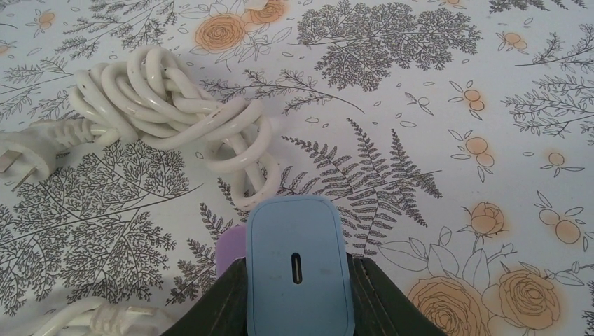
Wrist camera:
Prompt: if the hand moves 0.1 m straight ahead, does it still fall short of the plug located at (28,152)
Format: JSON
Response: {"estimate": false}

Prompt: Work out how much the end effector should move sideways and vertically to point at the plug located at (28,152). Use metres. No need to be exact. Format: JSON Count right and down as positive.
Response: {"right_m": -0.16, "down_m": -0.01}

